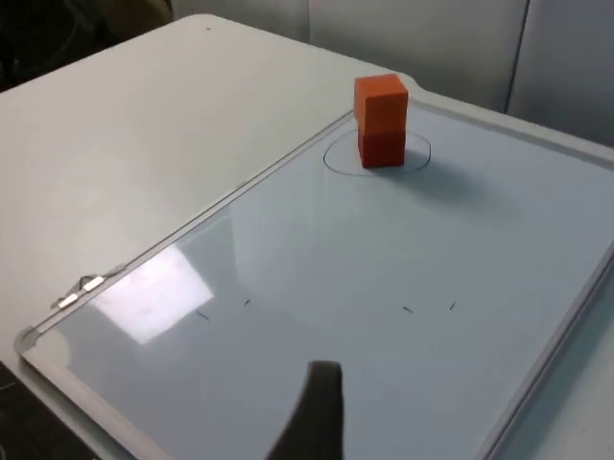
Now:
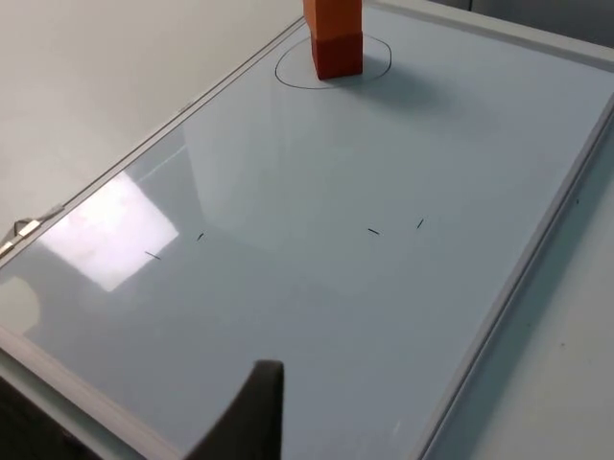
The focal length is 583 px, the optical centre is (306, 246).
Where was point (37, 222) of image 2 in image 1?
[102, 279]
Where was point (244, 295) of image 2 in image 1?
[283, 359]
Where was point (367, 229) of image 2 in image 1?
[401, 307]
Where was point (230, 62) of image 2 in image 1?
[283, 147]
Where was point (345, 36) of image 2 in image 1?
[390, 133]
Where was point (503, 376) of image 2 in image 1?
[525, 457]
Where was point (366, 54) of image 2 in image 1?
[407, 148]
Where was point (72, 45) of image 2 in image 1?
[143, 123]
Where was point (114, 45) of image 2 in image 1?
[181, 126]
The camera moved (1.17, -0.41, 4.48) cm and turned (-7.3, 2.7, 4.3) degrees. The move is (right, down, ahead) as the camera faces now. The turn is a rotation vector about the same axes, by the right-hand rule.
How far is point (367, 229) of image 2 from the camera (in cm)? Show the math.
In image 1: (401, 307)
Lens distortion: small
Without the rotation = (401, 307) rotated by (7.3, -2.7, -4.3) degrees = (374, 226)
Disparity in x = 374 - 367 = 7 px, too small to triangulate
Depth by eye ~ 50.3 cm
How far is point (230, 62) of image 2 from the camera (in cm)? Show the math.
In image 1: (283, 147)
Lens distortion: small
Without the rotation = (283, 147) rotated by (7.3, -2.7, -4.3) degrees = (244, 71)
Disparity in x = 244 - 230 = 14 px
Pixels from centre = 244 - 306 = -62 px
Depth = (focal length * move right - pixels from centre * move ahead) / disparity = (583 * 1.17 - (-62) * 4.48) / 14 = (682.11 - (-277.76)) / 14 = 959.87 / 14 = 68.6 cm
